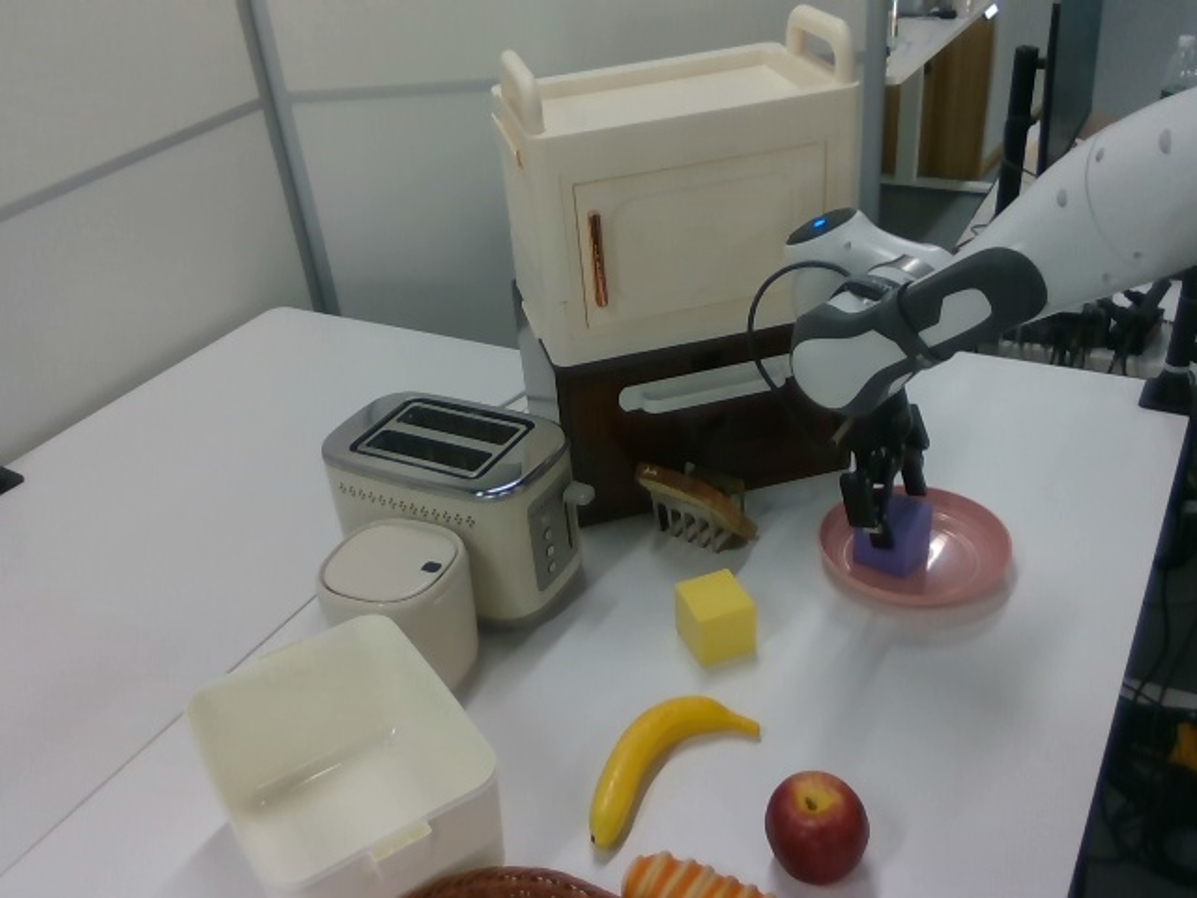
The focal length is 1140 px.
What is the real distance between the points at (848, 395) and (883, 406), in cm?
16.7
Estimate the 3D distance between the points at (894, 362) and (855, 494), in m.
0.256
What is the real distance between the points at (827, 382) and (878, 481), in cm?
24.1
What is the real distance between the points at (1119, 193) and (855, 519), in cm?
48.2
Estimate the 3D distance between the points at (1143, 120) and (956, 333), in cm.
19.1
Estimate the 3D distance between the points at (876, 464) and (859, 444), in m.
0.028
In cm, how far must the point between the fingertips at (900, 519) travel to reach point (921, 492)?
4.5
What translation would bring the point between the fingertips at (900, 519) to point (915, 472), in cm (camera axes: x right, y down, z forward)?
1.8, -4.9, 0.9
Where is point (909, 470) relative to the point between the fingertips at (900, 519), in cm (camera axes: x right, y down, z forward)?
1.3, -5.1, 1.2
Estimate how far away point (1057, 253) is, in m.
0.779
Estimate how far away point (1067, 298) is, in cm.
79.6
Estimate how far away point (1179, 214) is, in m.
0.705
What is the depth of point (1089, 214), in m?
0.754
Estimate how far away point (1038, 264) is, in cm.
78.8
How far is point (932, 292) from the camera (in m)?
0.843
